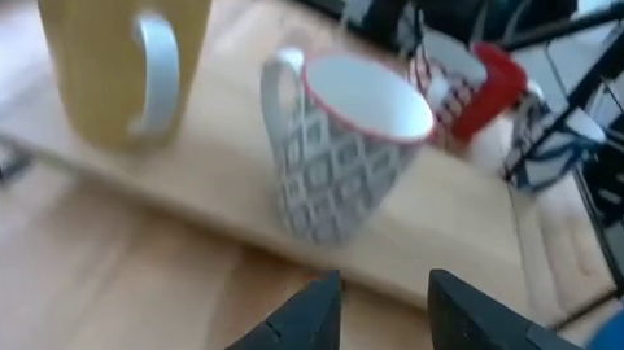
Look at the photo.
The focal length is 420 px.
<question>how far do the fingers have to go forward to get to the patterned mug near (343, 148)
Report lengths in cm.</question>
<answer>To be level with the patterned mug near (343, 148), the gripper must still advance 12.5 cm.</answer>
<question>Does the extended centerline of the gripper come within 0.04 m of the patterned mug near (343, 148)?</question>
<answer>Yes.</answer>
